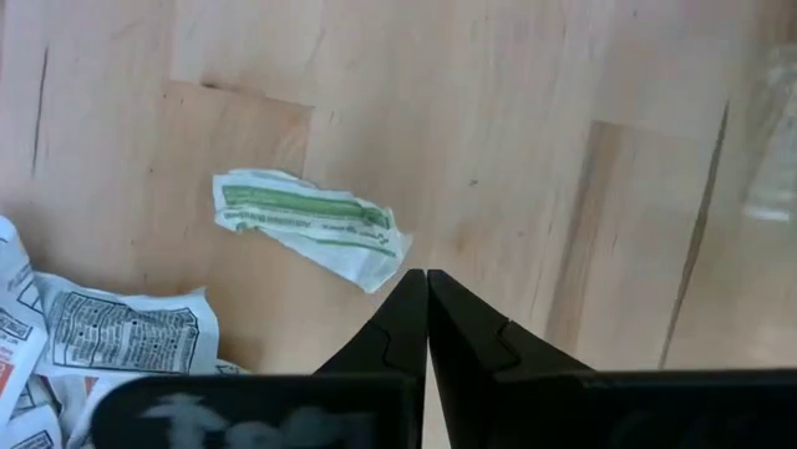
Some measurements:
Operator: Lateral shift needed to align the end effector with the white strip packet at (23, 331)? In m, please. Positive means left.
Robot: 0.120
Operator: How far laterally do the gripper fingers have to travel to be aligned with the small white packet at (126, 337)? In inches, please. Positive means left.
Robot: 3.5
